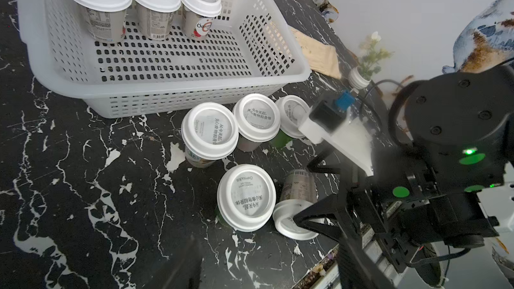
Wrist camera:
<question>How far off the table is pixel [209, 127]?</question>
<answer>6.8 cm.</answer>
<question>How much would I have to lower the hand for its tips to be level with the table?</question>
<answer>21.0 cm.</answer>
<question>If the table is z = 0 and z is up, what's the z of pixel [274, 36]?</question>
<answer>8.0 cm.</answer>
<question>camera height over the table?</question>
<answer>30.6 cm.</answer>
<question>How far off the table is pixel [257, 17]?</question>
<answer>6.8 cm.</answer>
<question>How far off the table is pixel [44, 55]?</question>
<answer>10.4 cm.</answer>
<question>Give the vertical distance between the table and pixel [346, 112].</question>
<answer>17.3 cm.</answer>
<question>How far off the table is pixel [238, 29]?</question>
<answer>1.7 cm.</answer>
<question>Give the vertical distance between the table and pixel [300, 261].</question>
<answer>0.0 cm.</answer>
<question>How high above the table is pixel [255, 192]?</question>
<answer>6.5 cm.</answer>
